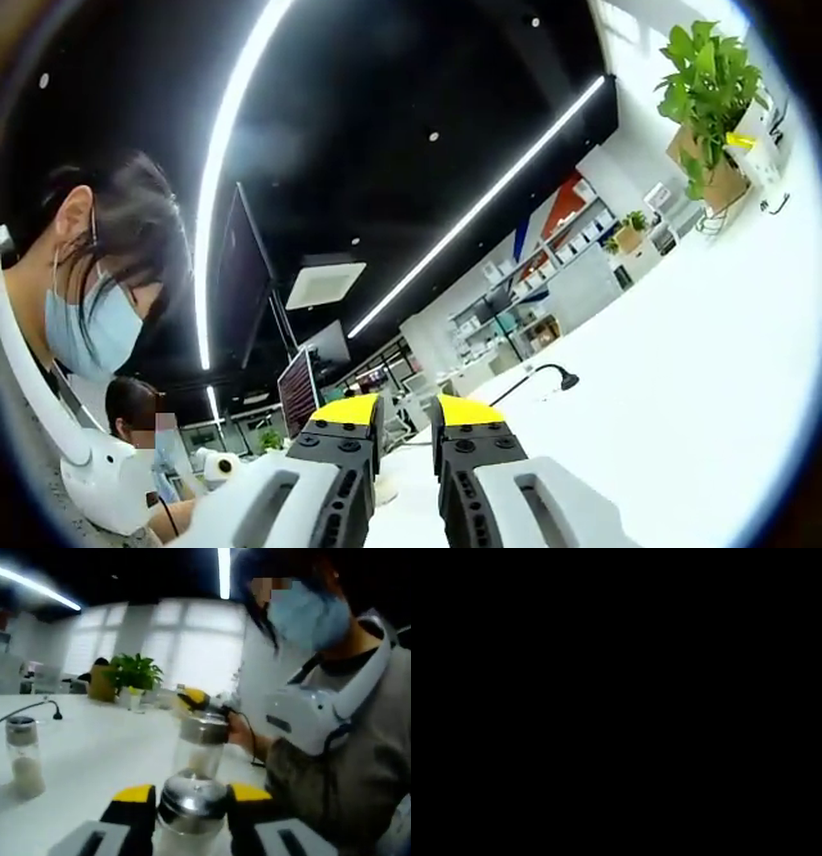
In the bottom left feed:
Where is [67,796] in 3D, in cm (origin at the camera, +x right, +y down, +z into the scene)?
(-16.4, 11.2, 11.9)

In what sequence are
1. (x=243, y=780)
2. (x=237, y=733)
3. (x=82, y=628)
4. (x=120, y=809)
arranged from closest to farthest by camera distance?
(x=120, y=809), (x=243, y=780), (x=237, y=733), (x=82, y=628)

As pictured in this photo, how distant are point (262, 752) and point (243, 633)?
103.17 inches

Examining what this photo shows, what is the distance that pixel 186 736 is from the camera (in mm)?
174

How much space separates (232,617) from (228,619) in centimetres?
8.9

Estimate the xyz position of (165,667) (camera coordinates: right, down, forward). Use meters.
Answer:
(-0.683, -0.598, 2.731)

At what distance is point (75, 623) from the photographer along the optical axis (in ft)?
9.529

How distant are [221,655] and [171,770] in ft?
8.327

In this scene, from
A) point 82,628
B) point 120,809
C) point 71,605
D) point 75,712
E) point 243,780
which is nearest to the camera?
point 120,809

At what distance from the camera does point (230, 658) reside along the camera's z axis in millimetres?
2621

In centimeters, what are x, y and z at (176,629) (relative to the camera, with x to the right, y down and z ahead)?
(-49.4, -130.6, 269.3)

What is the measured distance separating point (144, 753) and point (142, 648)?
286.4cm

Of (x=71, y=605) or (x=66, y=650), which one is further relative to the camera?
(x=66, y=650)

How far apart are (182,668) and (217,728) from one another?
2623 mm

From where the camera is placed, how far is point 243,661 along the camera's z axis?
8.276ft

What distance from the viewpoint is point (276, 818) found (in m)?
0.061

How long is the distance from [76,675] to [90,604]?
1.935m

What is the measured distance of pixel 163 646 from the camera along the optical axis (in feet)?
8.937

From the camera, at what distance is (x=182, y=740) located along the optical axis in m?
0.177

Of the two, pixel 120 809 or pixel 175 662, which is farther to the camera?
pixel 175 662

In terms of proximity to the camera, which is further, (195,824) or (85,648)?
(85,648)

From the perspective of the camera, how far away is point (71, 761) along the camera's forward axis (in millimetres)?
194

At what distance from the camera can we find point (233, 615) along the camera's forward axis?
2.598m
